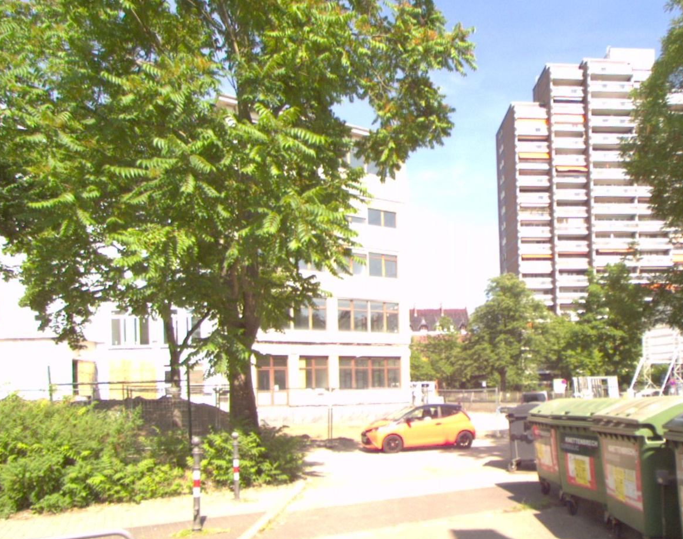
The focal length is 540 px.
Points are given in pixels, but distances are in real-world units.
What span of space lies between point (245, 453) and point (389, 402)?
3105 centimetres

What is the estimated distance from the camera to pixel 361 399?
1503 inches

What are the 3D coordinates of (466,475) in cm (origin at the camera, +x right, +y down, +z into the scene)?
(271, 434, 1061)

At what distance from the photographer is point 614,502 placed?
4432 millimetres

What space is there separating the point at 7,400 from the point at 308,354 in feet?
95.0

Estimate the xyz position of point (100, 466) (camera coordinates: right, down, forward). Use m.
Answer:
(-3.61, 3.01, 8.33)

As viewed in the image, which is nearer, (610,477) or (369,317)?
(610,477)

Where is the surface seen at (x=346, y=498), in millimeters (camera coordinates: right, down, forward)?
(96, 3832, 8555)

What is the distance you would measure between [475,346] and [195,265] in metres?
47.2

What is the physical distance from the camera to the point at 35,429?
8.27 meters

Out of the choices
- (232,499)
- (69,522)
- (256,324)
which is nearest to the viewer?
(69,522)

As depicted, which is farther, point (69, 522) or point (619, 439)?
point (69, 522)

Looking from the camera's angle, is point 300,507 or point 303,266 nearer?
point 303,266

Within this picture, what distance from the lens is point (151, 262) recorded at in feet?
23.6

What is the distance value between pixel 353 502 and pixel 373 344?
103ft

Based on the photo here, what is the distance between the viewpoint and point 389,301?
40.8m

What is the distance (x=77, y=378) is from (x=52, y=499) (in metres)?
39.2

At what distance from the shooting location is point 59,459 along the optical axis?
8016mm

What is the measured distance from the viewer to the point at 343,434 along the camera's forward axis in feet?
77.6

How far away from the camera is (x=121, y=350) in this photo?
42.2 metres

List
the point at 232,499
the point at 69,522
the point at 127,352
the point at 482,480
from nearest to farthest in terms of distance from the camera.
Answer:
the point at 69,522 → the point at 232,499 → the point at 482,480 → the point at 127,352

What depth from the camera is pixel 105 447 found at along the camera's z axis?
8521 millimetres

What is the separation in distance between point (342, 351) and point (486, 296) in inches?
796
